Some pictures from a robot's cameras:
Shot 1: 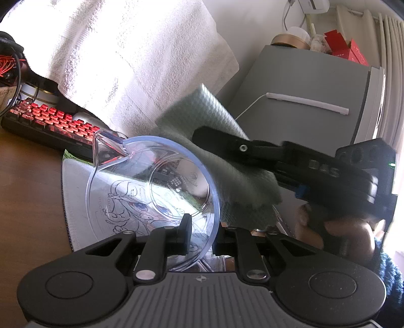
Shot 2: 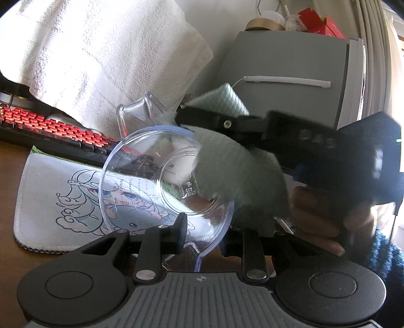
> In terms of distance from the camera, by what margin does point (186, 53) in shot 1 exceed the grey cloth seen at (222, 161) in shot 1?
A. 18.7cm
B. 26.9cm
B
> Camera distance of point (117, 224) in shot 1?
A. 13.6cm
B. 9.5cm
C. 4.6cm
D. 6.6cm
A
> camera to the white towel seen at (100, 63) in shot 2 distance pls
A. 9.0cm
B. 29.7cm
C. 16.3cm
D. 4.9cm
B
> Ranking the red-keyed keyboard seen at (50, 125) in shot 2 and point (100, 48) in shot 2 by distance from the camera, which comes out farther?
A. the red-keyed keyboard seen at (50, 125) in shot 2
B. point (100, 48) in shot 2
B
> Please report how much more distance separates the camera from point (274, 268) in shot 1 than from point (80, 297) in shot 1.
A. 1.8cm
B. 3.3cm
B
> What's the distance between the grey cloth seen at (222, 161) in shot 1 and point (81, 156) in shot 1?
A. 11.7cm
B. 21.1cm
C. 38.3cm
B
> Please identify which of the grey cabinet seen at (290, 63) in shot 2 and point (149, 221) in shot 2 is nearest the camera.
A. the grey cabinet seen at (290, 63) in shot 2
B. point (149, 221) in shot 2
B
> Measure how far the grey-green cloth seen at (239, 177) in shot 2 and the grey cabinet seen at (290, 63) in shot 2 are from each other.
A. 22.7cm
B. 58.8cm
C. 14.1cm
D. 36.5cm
B
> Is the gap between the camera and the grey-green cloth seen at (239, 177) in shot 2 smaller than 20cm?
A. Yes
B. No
A
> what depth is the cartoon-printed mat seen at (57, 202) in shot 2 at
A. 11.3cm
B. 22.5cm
A
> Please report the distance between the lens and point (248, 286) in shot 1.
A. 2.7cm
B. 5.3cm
B
